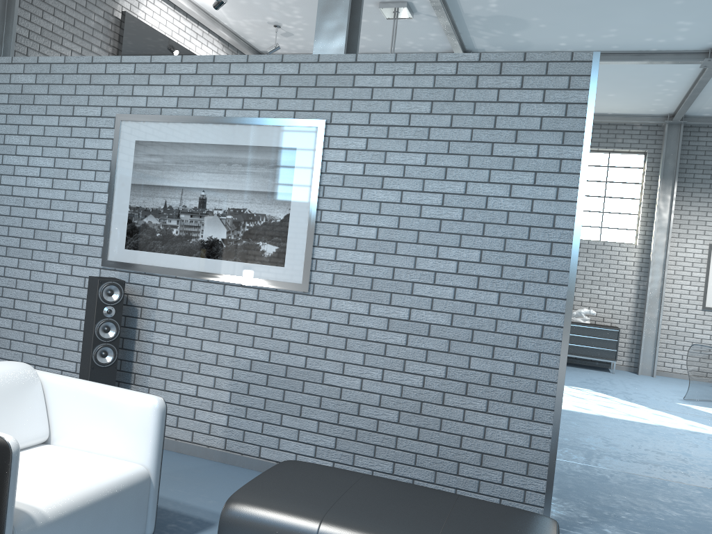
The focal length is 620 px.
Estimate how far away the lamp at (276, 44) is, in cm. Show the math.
Opposite edges: (278, 24), (271, 54)
Physical span ≈ 37.4 cm
Span in pixels = √((278 - 271)² + (54 - 24)²) = 31 px
Depth = focal length × physical span / span in pixels = 620 × 37.4 / 31 = 748.0 cm
